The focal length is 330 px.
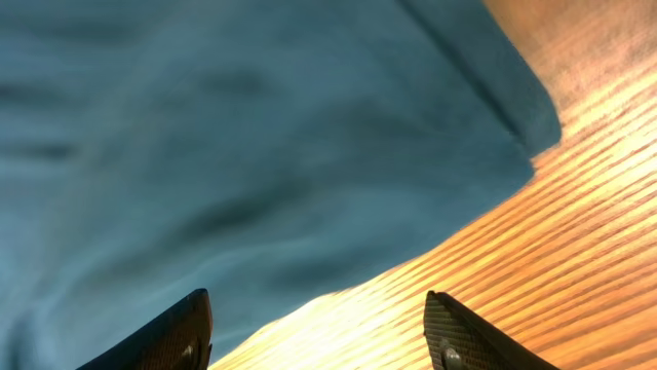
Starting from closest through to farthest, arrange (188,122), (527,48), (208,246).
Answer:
(527,48), (188,122), (208,246)

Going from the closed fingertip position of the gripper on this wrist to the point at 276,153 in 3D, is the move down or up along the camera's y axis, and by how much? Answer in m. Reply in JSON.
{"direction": "up", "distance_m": 0.050}

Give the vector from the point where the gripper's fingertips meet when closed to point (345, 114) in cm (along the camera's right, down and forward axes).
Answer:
(1.0, -6.8, 6.3)

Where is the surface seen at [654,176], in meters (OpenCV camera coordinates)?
(0.147, -0.004, 0.147)

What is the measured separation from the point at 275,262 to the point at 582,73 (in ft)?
0.571

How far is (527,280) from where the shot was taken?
0.175 m

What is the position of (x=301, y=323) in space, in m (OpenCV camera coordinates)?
(-0.015, 0.088, 0.210)

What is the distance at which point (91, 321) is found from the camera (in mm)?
241

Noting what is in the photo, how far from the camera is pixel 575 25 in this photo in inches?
5.14

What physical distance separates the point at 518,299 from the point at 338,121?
137mm

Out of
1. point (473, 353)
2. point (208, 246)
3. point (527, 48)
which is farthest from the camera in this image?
point (208, 246)

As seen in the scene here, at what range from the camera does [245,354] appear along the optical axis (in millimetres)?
229

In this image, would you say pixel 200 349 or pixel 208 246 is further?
pixel 208 246

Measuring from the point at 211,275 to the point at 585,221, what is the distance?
0.206 metres

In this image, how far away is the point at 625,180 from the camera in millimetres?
149

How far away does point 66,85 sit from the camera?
174 millimetres

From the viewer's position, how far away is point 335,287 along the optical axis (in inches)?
7.70

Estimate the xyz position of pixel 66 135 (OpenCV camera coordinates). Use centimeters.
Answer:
(-14.6, -2.8, 18.5)

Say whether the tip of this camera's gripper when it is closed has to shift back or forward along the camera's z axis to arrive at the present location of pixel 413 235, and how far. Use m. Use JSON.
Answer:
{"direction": "forward", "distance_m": 0.081}

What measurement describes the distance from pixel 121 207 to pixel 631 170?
0.869 feet

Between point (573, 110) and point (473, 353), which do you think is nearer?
point (473, 353)

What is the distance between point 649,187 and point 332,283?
0.160 metres

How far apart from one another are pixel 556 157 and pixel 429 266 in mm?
81

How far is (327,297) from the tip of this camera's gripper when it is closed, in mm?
110

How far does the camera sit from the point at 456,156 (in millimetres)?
157

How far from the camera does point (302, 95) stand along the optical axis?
0.515 feet
